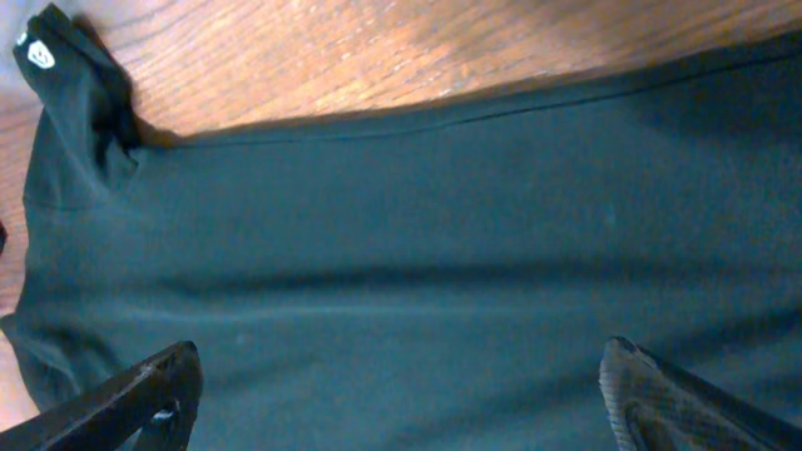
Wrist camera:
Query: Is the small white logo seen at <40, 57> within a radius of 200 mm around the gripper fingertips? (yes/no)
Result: No
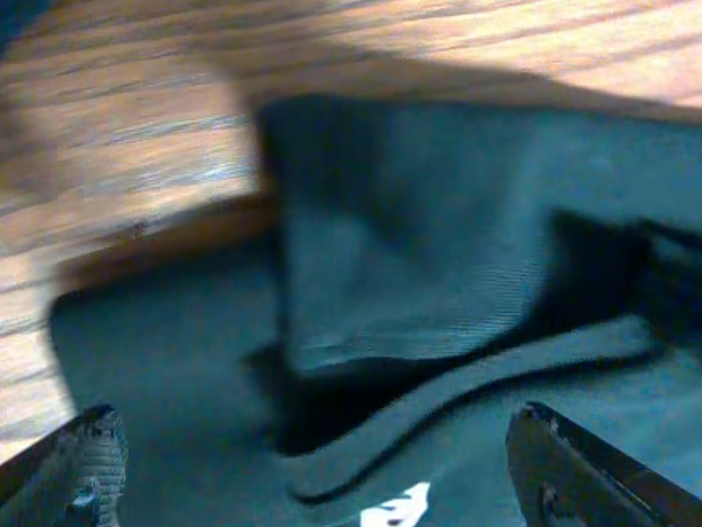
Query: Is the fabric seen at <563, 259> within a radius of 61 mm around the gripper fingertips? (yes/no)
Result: No
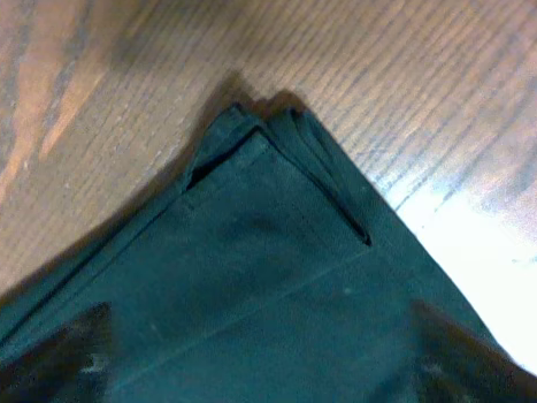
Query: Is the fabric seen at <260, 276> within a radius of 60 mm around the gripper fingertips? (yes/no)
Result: No
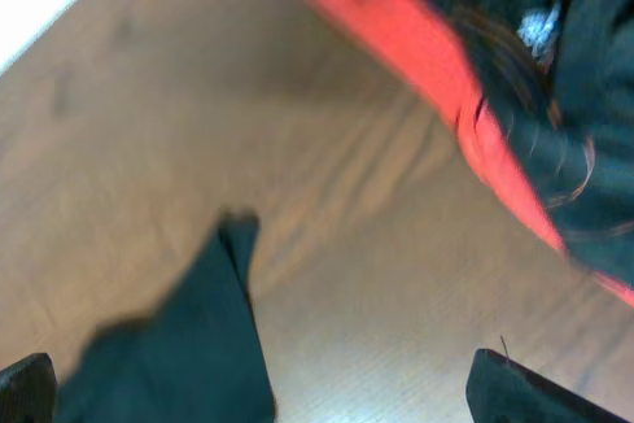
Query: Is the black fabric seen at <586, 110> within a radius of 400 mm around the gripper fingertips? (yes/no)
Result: Yes
